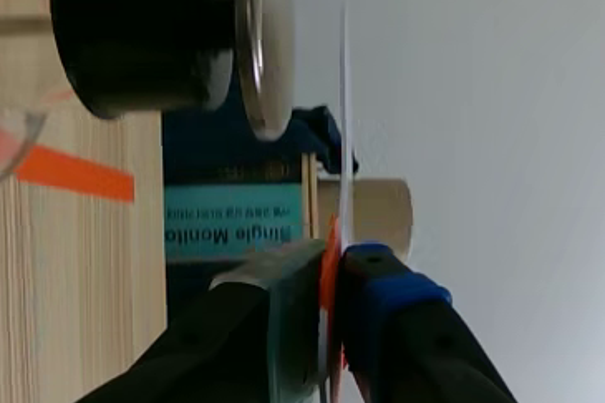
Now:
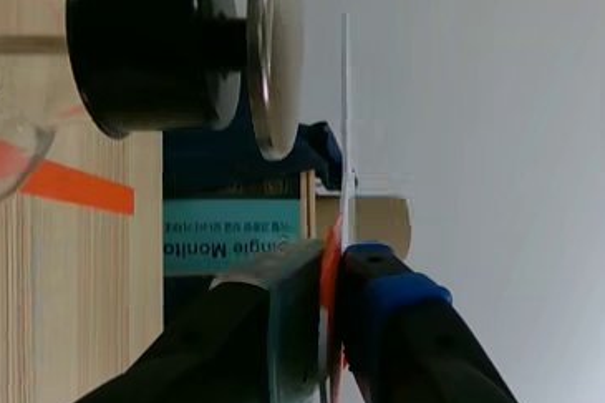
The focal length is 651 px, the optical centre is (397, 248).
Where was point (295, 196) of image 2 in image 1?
[297, 181]
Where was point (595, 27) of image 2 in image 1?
[598, 4]
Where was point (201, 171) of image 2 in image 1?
[199, 155]
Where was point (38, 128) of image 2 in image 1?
[28, 113]
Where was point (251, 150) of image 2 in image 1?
[246, 131]
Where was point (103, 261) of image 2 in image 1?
[103, 248]
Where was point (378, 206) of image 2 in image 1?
[380, 187]
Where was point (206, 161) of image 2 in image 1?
[205, 146]
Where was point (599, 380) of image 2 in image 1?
[603, 360]
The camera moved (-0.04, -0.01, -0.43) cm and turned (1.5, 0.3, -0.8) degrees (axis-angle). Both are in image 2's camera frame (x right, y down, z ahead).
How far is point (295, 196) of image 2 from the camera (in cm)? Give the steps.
Same point in image 1: (297, 181)
Lens distortion: small
Corrected for the turn = (297, 181) rotated by (-1.5, -0.3, 0.8) degrees = (295, 197)
Parallax in y = 197 - 196 = 1 px, too small to triangulate
Estimated depth ≈ 60.2 cm
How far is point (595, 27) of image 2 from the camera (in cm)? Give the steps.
Same point in image 1: (598, 4)
Lens distortion: small
Corrected for the turn = (598, 4) rotated by (-1.5, -0.3, 0.8) degrees = (596, 26)
Parallax in x = 596 - 595 = 1 px, too small to triangulate
Estimated depth ≈ 95.3 cm
